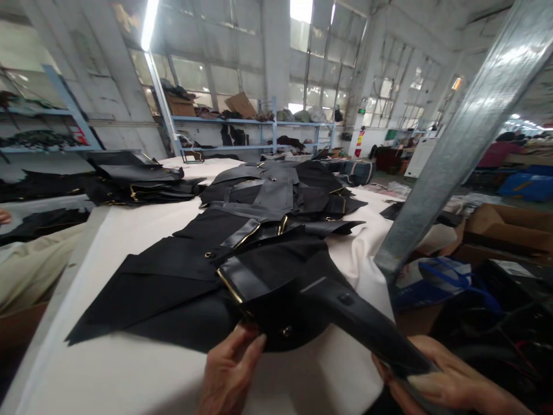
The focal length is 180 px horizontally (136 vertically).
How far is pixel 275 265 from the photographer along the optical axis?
13.88 inches

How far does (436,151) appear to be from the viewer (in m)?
0.263

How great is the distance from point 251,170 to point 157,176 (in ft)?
1.729

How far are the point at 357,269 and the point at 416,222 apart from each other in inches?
7.53

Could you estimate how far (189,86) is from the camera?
3.199m

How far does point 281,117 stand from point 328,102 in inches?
83.95

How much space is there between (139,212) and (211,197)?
1.071ft

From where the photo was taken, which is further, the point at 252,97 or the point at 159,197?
the point at 252,97

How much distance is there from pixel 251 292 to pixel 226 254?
162 mm

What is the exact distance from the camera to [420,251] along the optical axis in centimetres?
91.3

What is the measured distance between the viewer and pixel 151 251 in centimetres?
50.6

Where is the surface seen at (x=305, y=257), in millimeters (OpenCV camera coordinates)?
(64, 142, 377)

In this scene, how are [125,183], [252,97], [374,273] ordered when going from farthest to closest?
[252,97], [125,183], [374,273]

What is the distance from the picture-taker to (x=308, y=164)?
87.6 cm

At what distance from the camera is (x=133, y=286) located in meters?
0.384

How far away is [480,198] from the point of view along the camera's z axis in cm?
173.6

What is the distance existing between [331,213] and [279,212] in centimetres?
19.4

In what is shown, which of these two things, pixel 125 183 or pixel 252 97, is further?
pixel 252 97

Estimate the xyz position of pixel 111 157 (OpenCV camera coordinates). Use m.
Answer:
(-0.805, -0.326, 0.925)

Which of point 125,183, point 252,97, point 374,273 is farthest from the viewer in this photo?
point 252,97

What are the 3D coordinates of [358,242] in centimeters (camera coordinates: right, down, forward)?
(22.2, 12.5, 46.9)

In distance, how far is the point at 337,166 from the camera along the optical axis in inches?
83.26

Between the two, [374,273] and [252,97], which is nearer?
[374,273]
